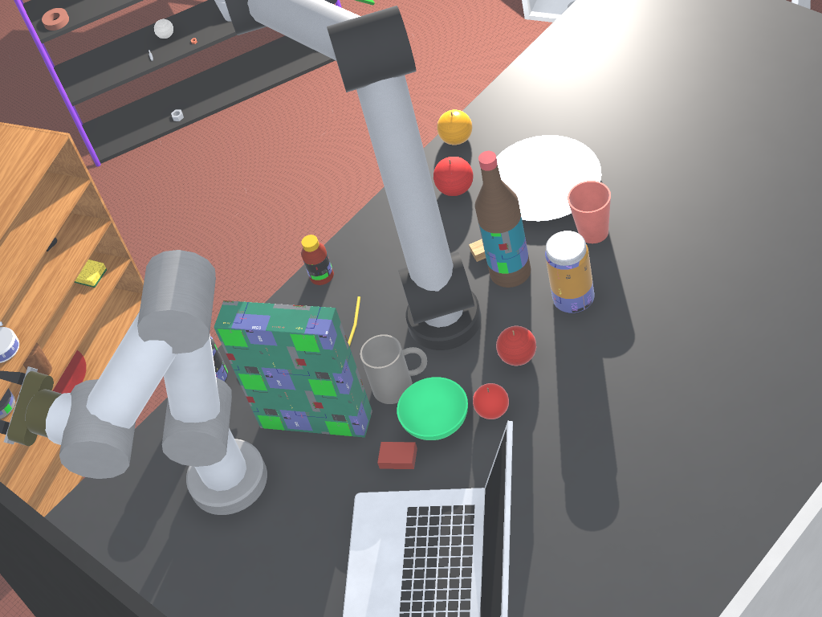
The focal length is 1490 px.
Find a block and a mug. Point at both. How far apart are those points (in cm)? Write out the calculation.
Block: pixel (397, 455), depth ≈ 249.4 cm
Mug: pixel (388, 367), depth ≈ 250.8 cm
Gap in the image plane ≈ 14.7 cm
Depth gap = 250.8 - 249.4 = 1.4 cm
Total distance = √(gap in the image plane² + depth gap²) = √(14.7² + 1.4²) = 14.8 cm
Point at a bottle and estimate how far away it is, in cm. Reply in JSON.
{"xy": [316, 260], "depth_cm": 273.3}
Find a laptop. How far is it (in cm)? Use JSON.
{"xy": [433, 549], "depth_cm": 238.0}
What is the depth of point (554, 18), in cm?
450.2
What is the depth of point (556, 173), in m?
2.848
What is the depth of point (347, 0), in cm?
475.6
